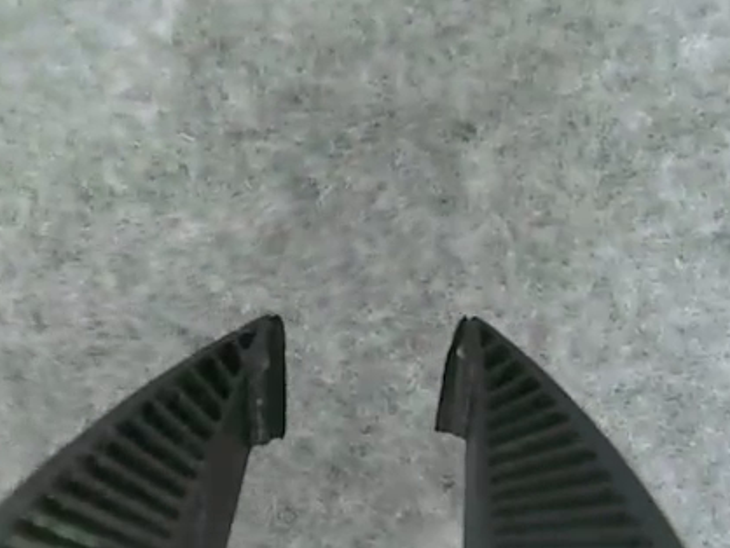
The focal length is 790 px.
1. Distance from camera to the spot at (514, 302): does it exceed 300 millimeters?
No.
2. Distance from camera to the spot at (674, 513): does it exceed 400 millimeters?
No.
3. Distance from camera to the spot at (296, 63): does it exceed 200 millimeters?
No.
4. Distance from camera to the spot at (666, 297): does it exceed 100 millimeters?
Yes.
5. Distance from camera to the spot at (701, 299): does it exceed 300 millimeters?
No.
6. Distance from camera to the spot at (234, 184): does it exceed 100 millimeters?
Yes.
